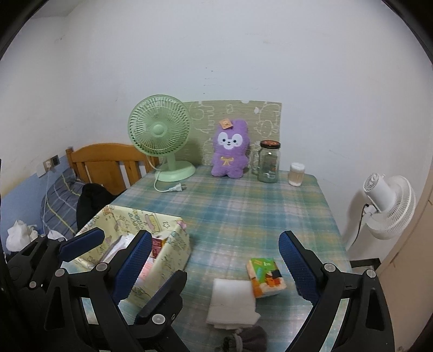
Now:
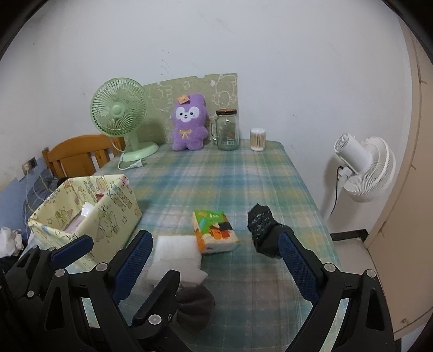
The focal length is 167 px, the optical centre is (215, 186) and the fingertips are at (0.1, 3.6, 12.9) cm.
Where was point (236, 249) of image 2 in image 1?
[282, 292]
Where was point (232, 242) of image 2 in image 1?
[282, 289]
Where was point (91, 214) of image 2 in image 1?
[156, 266]
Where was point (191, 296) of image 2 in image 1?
[252, 336]
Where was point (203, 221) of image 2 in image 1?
[259, 270]
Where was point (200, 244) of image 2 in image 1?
[257, 291]
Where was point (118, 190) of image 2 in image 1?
[177, 236]
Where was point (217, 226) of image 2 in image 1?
[270, 274]
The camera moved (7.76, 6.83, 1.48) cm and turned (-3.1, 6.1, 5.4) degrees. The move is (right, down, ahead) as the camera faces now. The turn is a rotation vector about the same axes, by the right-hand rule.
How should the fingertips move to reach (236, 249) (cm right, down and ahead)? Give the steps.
In image 1: (282, 292)
Lens distortion: too large to triangulate
Estimated depth: about 24.3 cm
Right of the camera: about 3.4 cm
Down from the camera: about 9.7 cm
Offset = (right, down, depth) - fingertips = (3.4, 9.7, 24.3) - (0.1, 3.6, 12.9) = (3.3, 6.1, 11.4) cm
Between the fingers? no
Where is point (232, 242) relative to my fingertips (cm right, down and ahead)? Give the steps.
In image 1: (282, 289)
Lens distortion: too large to triangulate
Estimated depth: about 22.8 cm
Right of the camera: about 2.5 cm
Down from the camera: about 8.0 cm
Offset = (right, down, depth) - fingertips = (2.5, 8.0, 22.8) - (0.1, 3.6, 12.9) = (2.4, 4.4, 9.9) cm
Between the fingers? no
